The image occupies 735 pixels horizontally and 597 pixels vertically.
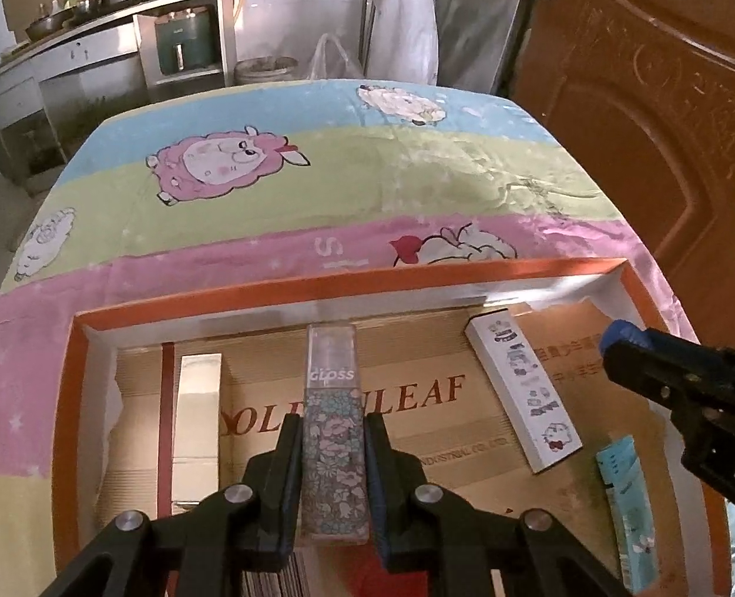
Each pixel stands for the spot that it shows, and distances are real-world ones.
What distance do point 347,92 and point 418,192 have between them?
0.624 ft

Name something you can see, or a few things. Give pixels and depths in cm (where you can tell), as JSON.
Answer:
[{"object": "barcode label", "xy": [281, 588], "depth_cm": 9.3}, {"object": "clear floral-patterned gloss tube", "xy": [334, 438]}, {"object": "orange-rimmed cardboard tray", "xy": [398, 282], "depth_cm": 15.4}]

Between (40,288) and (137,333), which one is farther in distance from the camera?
(40,288)

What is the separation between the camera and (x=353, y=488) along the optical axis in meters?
0.096

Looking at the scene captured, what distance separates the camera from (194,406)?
4.55 inches

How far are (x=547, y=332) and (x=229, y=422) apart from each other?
163mm

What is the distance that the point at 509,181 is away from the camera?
0.272m

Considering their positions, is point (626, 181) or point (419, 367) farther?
point (626, 181)

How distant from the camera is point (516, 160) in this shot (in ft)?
0.986

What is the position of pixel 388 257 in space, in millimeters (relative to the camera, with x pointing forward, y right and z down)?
(196, 11, -22)

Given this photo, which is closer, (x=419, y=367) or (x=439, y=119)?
(x=419, y=367)

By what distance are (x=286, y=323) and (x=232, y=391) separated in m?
0.038

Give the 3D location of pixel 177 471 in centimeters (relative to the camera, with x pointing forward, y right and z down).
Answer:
(9.9, -6.3, 5.7)

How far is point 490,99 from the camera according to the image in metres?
0.406

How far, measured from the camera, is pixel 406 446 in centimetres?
13.4

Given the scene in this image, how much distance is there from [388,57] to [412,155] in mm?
1069

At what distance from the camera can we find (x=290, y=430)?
10.4 centimetres

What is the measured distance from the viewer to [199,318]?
0.459 ft
